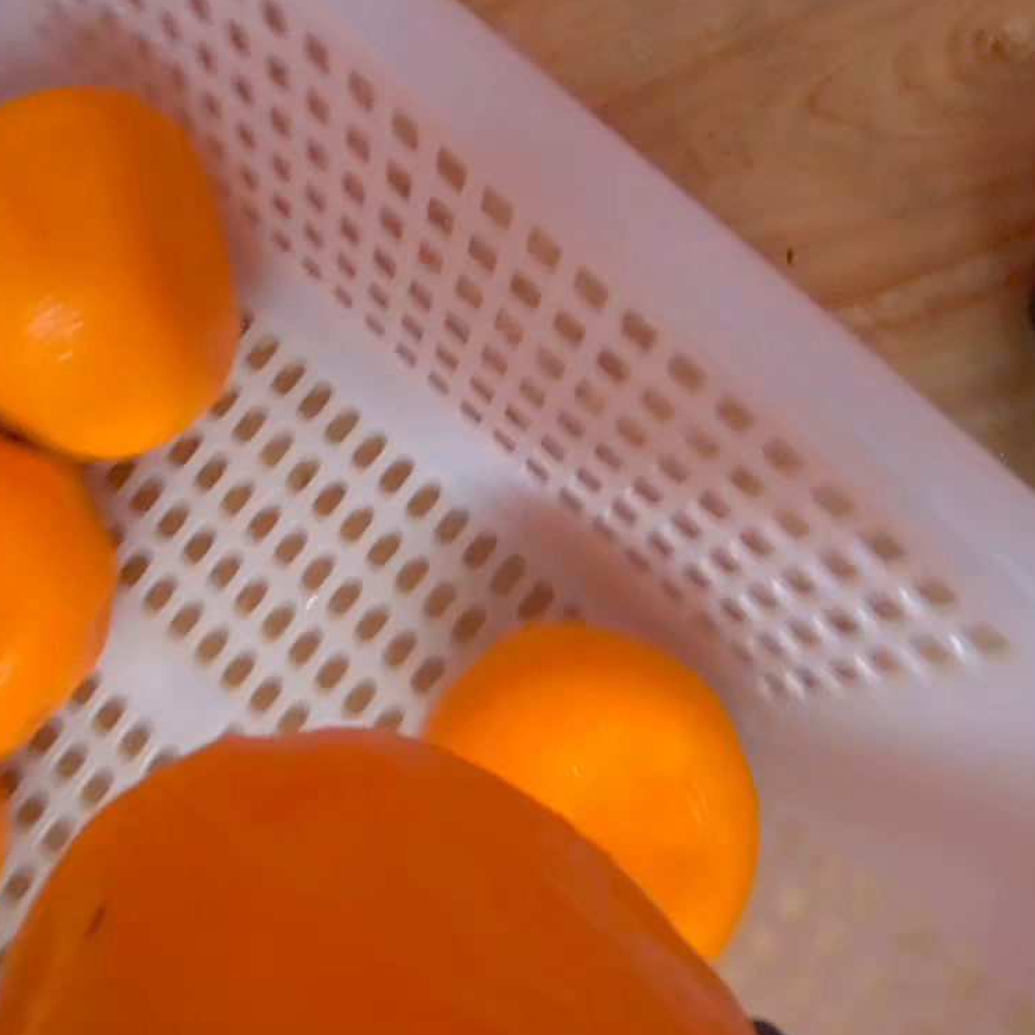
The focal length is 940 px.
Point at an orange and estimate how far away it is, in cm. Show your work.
Position in the image: (579, 713)
Opposite edges: (489, 650), (755, 860)
Size in pixels = √((755 - 489)² + (860 - 650)²) = 339 px
Real size ≈ 6.6 cm
Distance from the camera = focal length × real size / size in pixels = 940 × 6.6 / 339 = 18.3 cm
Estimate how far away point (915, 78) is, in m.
0.247
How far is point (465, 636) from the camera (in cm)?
24.4
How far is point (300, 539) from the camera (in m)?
0.251
